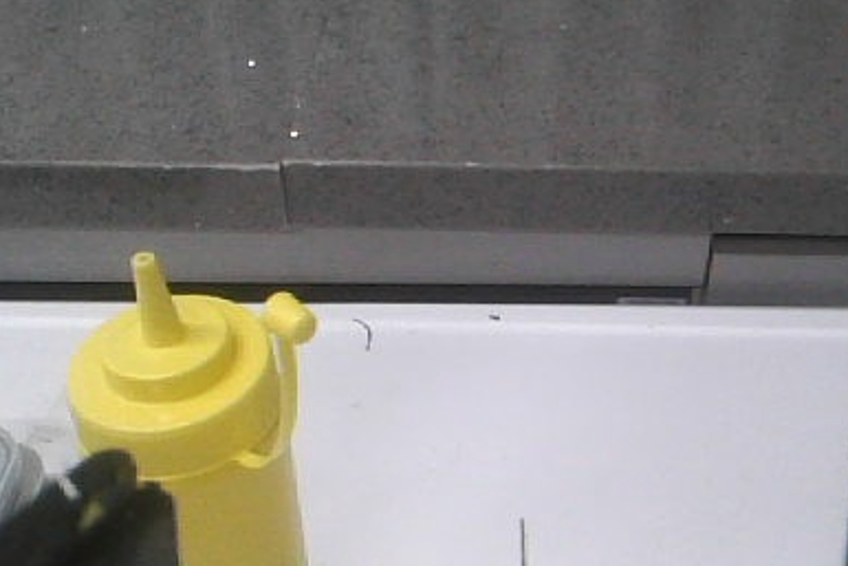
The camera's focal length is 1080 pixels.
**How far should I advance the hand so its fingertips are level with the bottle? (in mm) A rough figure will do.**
172 millimetres

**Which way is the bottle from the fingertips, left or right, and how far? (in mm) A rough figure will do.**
88 millimetres left

